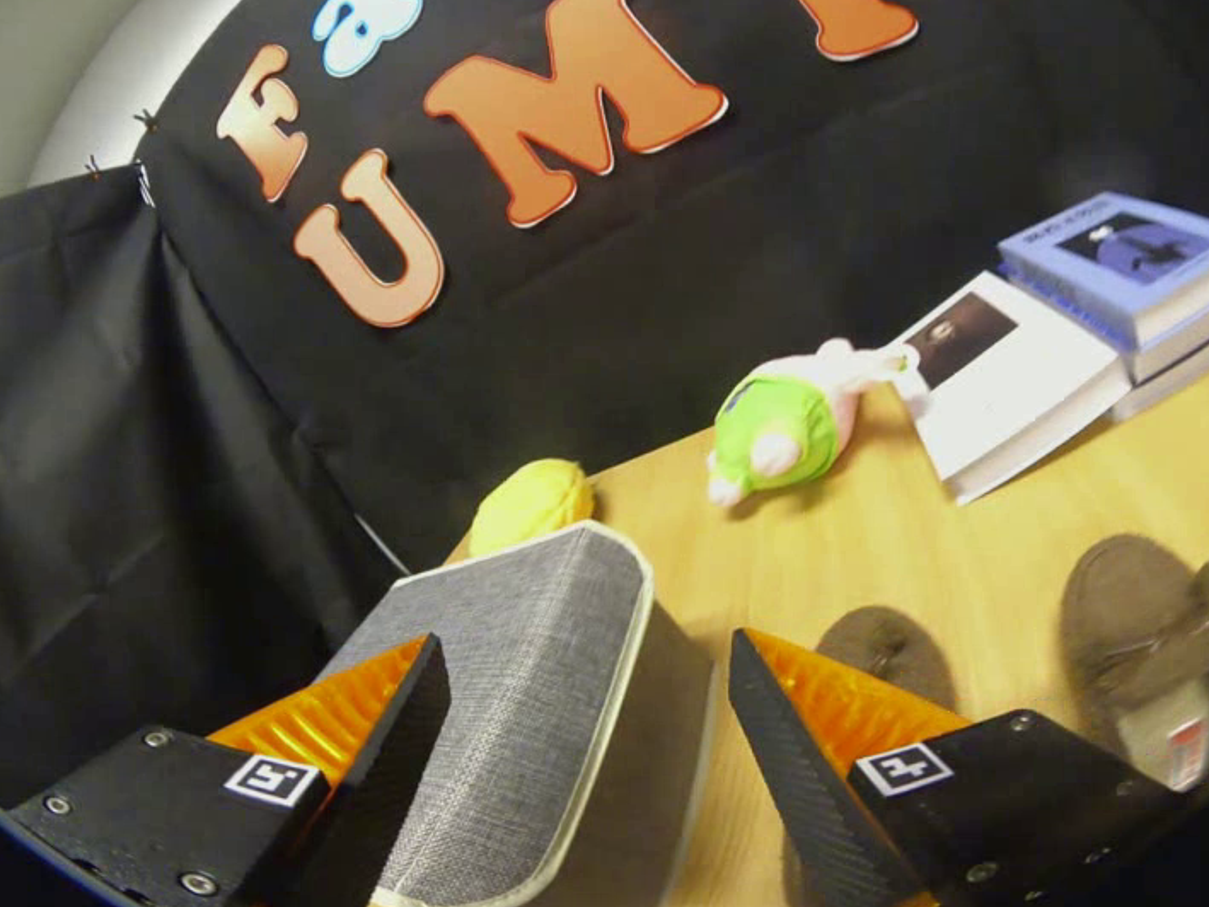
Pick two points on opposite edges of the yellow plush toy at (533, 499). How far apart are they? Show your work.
True size ≈ 13.9 cm
Opposite edges: (474, 521), (587, 481)
Size in pixels = √((587 − 474)² + (521 − 481)²) = 120 px
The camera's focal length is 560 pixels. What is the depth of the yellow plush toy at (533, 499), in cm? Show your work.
Depth = focal length × true size ÷ size in pixels = 560 × 13.9 ÷ 120 = 64.9 cm
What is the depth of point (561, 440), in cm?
91.0
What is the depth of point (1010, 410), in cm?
31.1
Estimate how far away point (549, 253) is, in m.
0.76
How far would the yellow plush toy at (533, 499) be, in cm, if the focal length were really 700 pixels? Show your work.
Depth = focal length × true size ÷ size in pixels = 700 × 13.9 ÷ 120 = 81.1 cm
